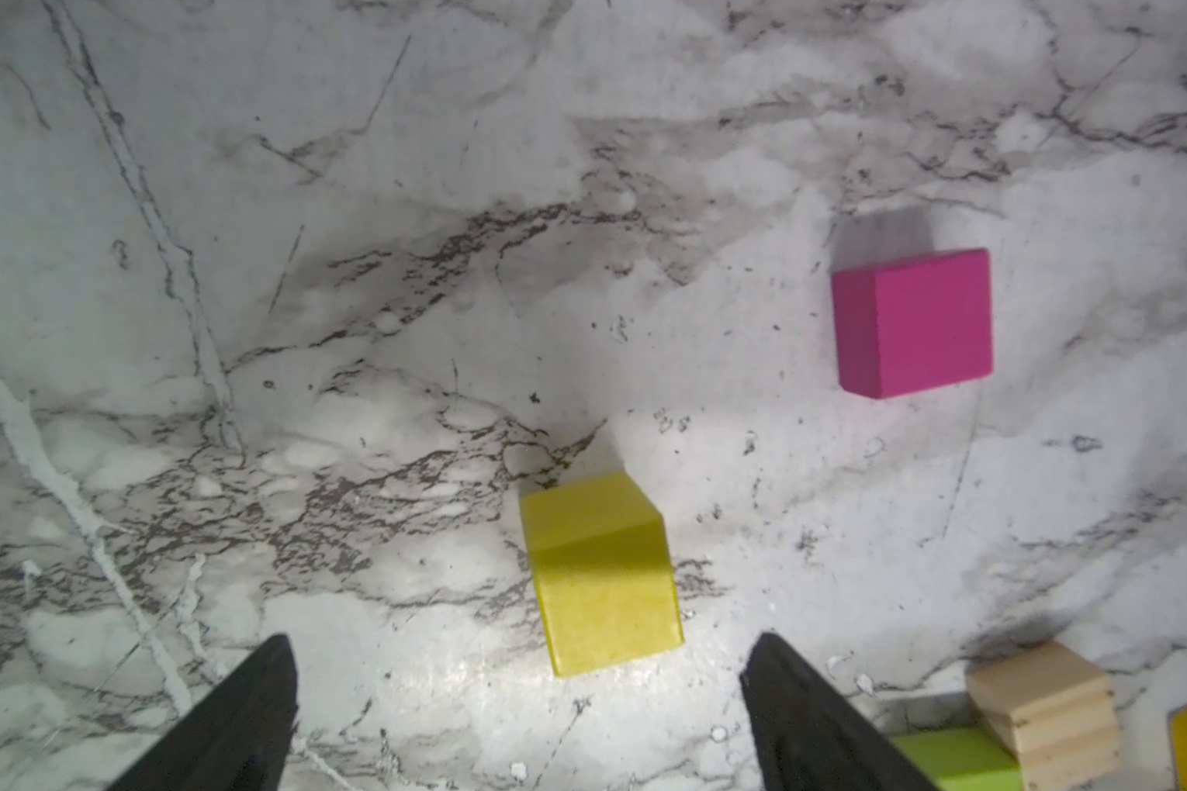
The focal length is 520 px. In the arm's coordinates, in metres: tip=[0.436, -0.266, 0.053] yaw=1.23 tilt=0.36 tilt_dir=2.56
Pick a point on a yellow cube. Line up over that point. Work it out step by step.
Yellow cube: pixel (592, 526)
Spot straight below the gripper: (496, 550)
Error right in the picture ≈ 0.020 m
Error up in the picture ≈ 0.017 m
Picture right, in the arm's axes = (cos(yaw), sin(yaw)) = (cos(1.23), sin(1.23)) = (0.334, 0.942)
Picture up, in the arm's axes = (-sin(yaw), cos(yaw)) = (-0.942, 0.334)
Move = error right * picture right + error up * picture up = 0.020 * (0.334, 0.942) + 0.017 * (-0.942, 0.334) = (-0.009, 0.025) m
Target = tip + move = (0.436, -0.266) + (-0.009, 0.025) = (0.427, -0.241) m
Length of the move = sqrt((-0.009)^2 + 0.025^2) = 0.027 m
Lined up before moving (within 0.02 m)? 0.027 >= 0.02, so no
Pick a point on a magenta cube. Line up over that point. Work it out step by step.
Magenta cube: pixel (912, 310)
Spot straight below the gripper: (496, 550)
Error right in the picture ≈ 0.098 m
Error up in the picture ≈ 0.060 m
Picture right, in the arm's axes = (cos(yaw), sin(yaw)) = (cos(1.23), sin(1.23)) = (0.334, 0.942)
Picture up, in the arm's axes = (-sin(yaw), cos(yaw)) = (-0.942, 0.334)
Move = error right * picture right + error up * picture up = 0.098 * (0.334, 0.942) + 0.060 * (-0.942, 0.334) = (-0.024, 0.112) m
Target = tip + move = (0.436, -0.266) + (-0.024, 0.112) = (0.412, -0.154) m
Length of the move = sqrt((-0.024)^2 + 0.112^2) = 0.115 m
Lined up before moving (within 0.02 m)? 0.115 >= 0.02, so no
